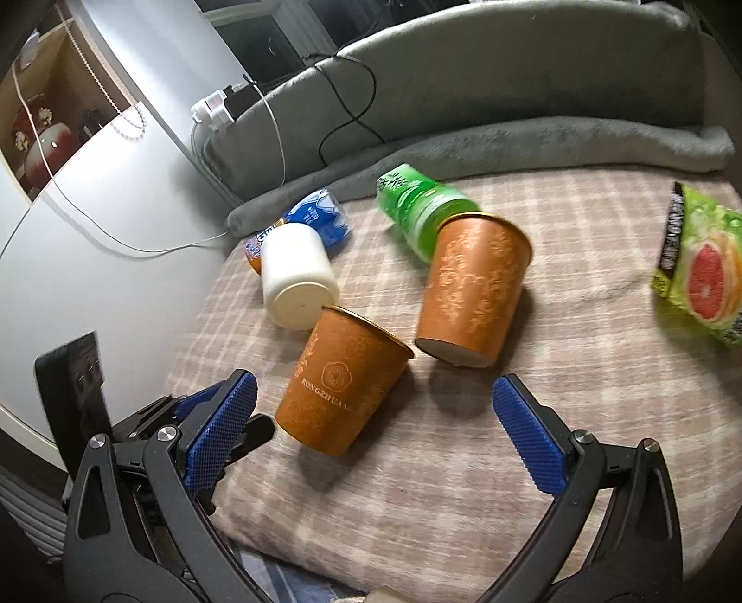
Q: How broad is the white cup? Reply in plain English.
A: The white cup has a width of 6.4 cm.
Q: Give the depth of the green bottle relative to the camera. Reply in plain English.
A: The green bottle has a depth from the camera of 22.5 cm.
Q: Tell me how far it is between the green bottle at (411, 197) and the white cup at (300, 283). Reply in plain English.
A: The green bottle at (411, 197) and the white cup at (300, 283) are 11.5 cm apart.
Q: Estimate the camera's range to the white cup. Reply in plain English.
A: The image puts the white cup at a depth of 22.8 cm.
